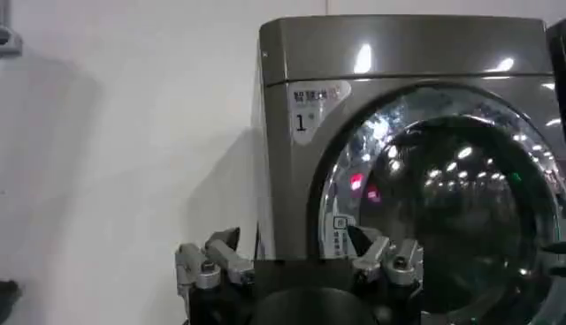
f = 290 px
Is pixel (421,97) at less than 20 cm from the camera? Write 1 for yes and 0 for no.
0
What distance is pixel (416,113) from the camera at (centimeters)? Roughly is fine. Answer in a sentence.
Relative to the camera, pixel (416,113) sits at a depth of 52 cm.
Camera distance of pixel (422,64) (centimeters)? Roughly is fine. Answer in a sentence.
From the viewpoint of this photo, pixel (422,64) is 54 cm away.
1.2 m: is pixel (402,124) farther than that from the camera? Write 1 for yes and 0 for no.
0
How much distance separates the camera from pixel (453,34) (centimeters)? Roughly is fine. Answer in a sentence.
The camera sees pixel (453,34) at a depth of 55 cm.
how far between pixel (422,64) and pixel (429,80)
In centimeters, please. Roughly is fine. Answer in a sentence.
The real-world distance between pixel (422,64) and pixel (429,80) is approximately 3 cm.
